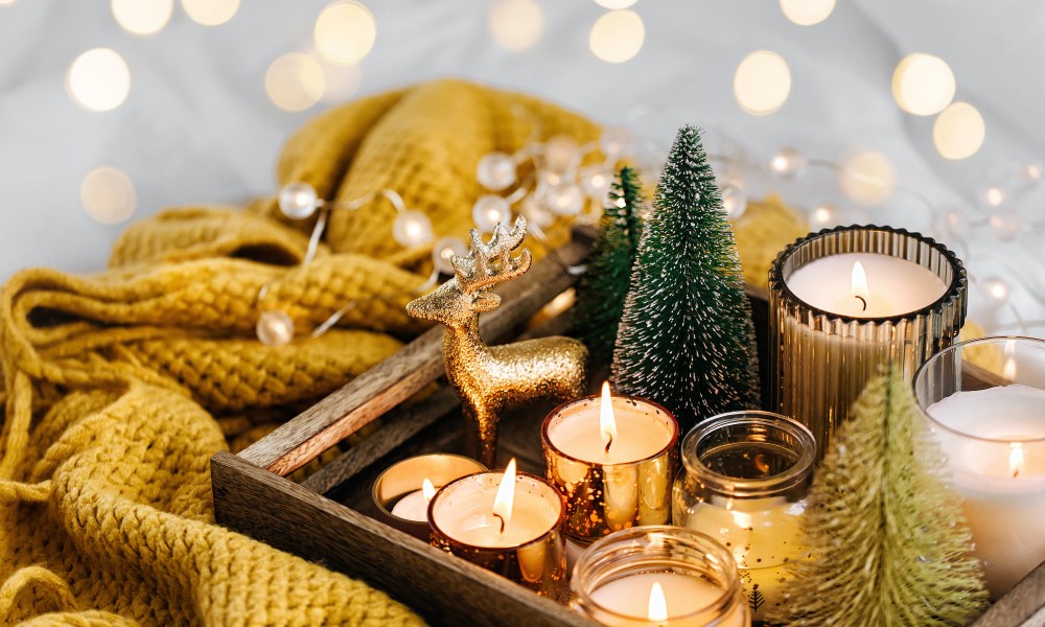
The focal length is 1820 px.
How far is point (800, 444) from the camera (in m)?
0.85
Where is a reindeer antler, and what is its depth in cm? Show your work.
Position in the image: (492, 258)
Edge pixels: (458, 282), (525, 235)
Size in the image = √((525 − 458)² + (282 − 235)²) = 82 px
True size ≈ 4.1 cm
Distance = focal length × true size / size in the image = 1820 × 4.1 / 82 = 91.0 cm
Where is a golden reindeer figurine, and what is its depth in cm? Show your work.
Position in the image: (496, 363)
Edge pixels: (471, 231), (492, 467)
Size in the image = √((492 − 471)² + (467 − 231)²) = 237 px
True size ≈ 12.3 cm
Distance = focal length × true size / size in the image = 1820 × 12.3 / 237 = 94.5 cm
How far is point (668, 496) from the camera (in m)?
0.89
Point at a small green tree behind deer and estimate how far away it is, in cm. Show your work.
Position in the image: (687, 300)
Edge pixels: (684, 126), (689, 427)
Size in the image = √((689 − 684)² + (427 − 126)²) = 301 px
True size ≈ 15.5 cm
Distance = focal length × true size / size in the image = 1820 × 15.5 / 301 = 93.7 cm
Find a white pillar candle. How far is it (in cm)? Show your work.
Position in the image: (876, 291)
Edge pixels: (786, 282), (945, 288)
Size in the image = √((945 − 786)² + (288 − 282)²) = 159 px
True size ≈ 8.1 cm
Distance = focal length × true size / size in the image = 1820 × 8.1 / 159 = 92.7 cm
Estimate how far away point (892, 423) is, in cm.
77.3
